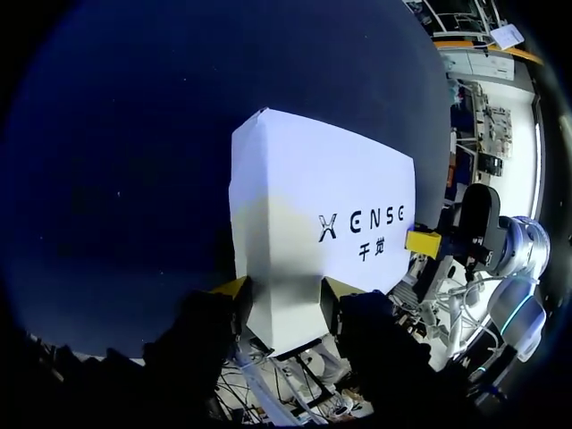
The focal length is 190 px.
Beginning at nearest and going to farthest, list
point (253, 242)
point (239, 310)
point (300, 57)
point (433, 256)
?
point (239, 310), point (253, 242), point (300, 57), point (433, 256)

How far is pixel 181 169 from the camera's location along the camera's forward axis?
10.6 centimetres

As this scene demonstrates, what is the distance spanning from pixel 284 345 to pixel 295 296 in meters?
0.04

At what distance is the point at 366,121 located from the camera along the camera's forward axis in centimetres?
17.8

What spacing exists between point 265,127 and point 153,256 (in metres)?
0.12

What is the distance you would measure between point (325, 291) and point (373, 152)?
105mm

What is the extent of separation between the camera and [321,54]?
0.13m

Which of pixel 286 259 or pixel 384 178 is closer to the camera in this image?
pixel 286 259

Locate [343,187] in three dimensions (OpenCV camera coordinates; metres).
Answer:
(0.034, -0.014, 0.112)

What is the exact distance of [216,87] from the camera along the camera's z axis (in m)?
0.10

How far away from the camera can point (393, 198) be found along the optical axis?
0.505ft

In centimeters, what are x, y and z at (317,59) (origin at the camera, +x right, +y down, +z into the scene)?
(2.7, -13.6, 12.9)

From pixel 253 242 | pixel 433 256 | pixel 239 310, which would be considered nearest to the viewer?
pixel 239 310

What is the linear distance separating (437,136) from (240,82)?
0.46 m

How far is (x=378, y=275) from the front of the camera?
154mm

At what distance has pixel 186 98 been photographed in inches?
3.68

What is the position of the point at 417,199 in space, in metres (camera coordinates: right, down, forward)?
(0.257, -0.020, 0.309)

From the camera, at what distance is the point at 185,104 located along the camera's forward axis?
9.4 cm

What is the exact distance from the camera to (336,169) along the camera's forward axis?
107 millimetres

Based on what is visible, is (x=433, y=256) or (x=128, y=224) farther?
(x=433, y=256)

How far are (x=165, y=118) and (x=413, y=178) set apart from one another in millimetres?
238

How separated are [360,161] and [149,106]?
0.15 meters

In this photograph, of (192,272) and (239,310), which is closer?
(239,310)
